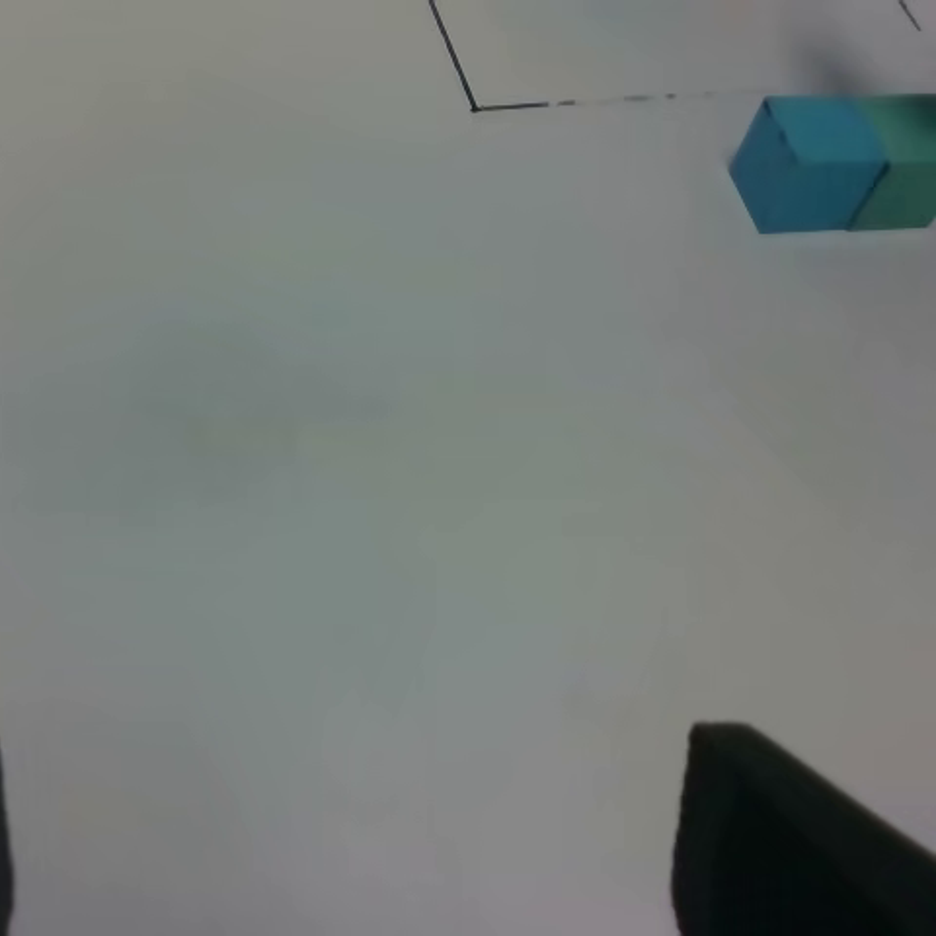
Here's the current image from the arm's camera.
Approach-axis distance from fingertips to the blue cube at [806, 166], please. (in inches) 13.6 inches
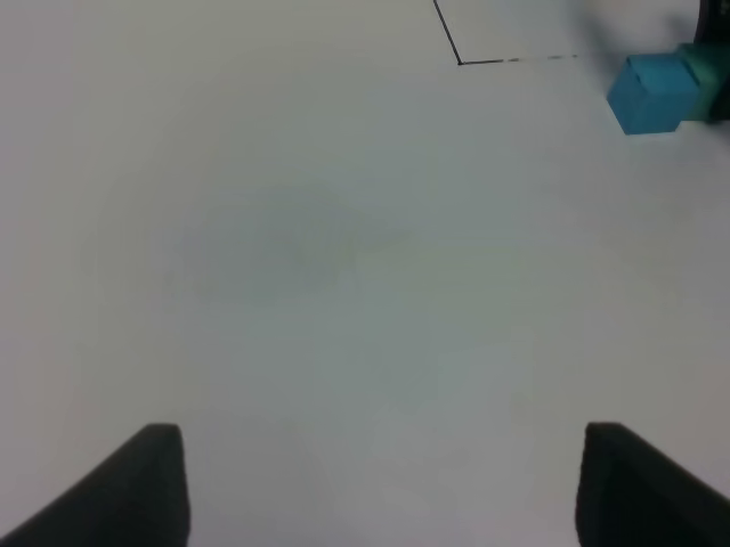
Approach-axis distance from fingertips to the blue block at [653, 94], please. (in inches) 13.6 inches
